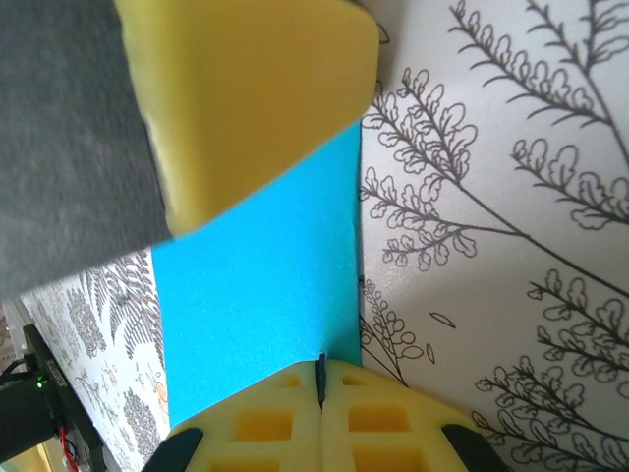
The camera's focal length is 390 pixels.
From the camera's point of view, is pixel (509, 22) or pixel (172, 301) farther away?
Answer: pixel (172, 301)
Need to know if pixel (548, 424) is further from the camera than pixel (35, 396). Return a boolean.
Answer: false
Checking: how far is pixel (213, 365) from my camera right now, in mm?
Answer: about 134 millimetres
Is pixel (271, 151) nearer than 76 millimetres to the camera or not? Return a boolean.
Answer: true
Estimate how far pixel (35, 396) lies from pixel (406, 216) in the physical scene. In mm, please.
Answer: about 431 millimetres
Report the depth value at pixel (406, 216). In mm, please.
Answer: about 69 millimetres
Roughly how far is pixel (509, 22) from pixel (548, 424) in the actual scene, in mm?
Answer: about 60 millimetres
